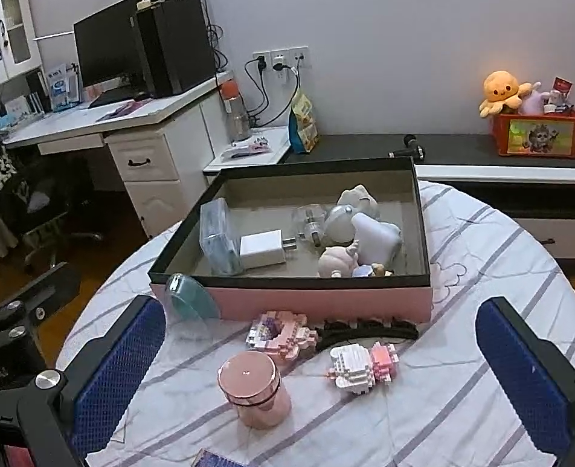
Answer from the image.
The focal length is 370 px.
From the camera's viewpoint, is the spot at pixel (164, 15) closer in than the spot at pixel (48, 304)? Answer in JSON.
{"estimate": false}
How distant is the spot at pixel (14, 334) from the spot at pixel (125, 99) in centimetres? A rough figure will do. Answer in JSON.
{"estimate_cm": 166}
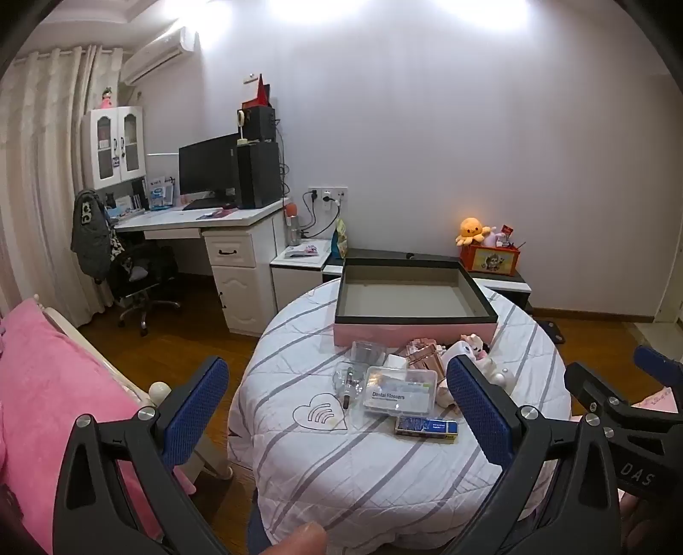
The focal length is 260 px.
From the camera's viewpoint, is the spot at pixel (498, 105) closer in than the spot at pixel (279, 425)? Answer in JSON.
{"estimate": false}
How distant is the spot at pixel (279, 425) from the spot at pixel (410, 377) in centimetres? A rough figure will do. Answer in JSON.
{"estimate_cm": 17}
